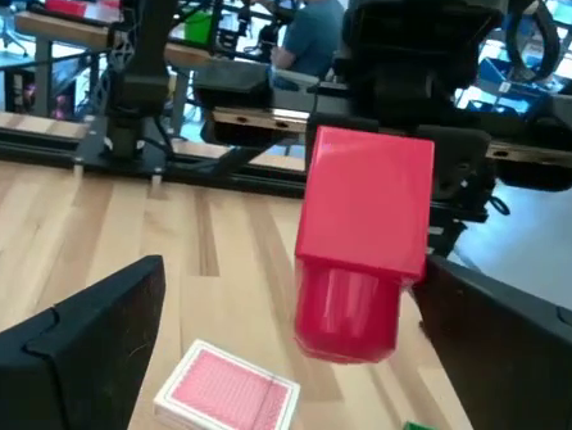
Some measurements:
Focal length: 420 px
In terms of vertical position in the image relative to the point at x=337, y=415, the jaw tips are further up.
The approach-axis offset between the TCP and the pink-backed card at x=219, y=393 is 137 mm.
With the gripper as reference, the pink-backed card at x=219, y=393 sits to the left.
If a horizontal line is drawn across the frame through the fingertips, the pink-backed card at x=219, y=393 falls below it.
